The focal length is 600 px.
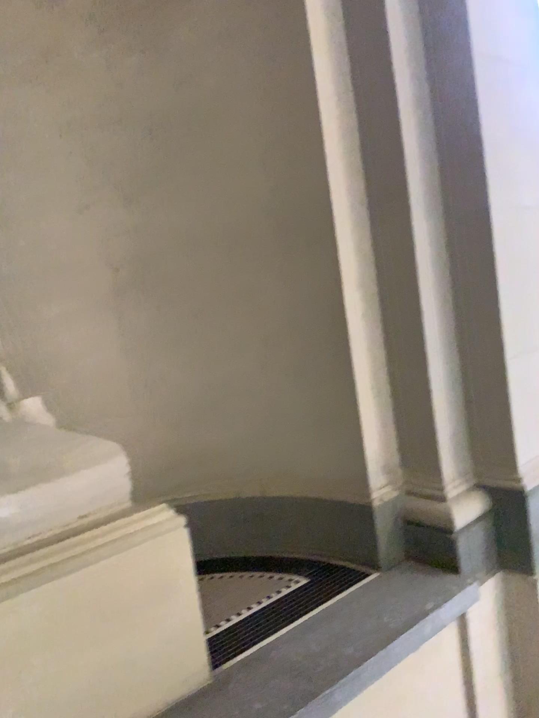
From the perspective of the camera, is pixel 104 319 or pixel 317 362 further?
pixel 104 319

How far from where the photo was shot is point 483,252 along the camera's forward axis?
203 cm

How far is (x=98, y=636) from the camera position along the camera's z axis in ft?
4.69

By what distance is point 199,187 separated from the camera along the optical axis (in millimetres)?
2309

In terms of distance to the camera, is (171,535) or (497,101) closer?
(171,535)

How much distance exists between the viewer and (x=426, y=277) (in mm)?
2080

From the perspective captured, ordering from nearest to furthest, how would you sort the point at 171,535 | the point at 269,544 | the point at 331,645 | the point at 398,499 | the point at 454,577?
the point at 171,535
the point at 331,645
the point at 454,577
the point at 398,499
the point at 269,544

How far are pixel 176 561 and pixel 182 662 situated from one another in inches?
10.5

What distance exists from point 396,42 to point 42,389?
179cm

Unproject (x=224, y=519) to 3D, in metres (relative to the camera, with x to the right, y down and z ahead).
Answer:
(-0.19, 0.65, 2.42)

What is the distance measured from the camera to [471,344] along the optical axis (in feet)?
6.97

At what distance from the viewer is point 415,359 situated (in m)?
2.10

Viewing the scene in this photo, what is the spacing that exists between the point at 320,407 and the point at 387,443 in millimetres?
285

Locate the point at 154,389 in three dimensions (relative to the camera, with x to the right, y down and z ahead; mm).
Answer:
(-468, 133, 2422)

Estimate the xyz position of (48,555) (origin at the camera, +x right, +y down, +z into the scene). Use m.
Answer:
(-0.52, 0.46, 1.40)

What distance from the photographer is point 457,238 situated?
6.88ft

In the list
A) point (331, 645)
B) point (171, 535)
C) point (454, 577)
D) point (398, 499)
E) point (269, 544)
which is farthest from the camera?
point (269, 544)

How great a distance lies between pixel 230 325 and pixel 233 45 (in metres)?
1.02

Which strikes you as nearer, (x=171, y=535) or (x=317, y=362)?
(x=171, y=535)

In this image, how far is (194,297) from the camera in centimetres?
237

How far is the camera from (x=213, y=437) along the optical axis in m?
2.43

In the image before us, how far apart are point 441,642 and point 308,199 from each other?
1.57 meters

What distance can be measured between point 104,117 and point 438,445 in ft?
5.75
